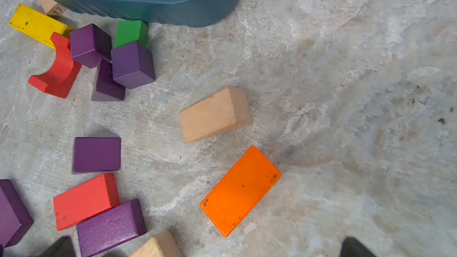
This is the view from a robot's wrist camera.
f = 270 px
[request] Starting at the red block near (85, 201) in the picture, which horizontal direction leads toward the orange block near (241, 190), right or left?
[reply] Right.
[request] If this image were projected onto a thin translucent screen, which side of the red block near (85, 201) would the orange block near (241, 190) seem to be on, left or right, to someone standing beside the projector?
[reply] Right.
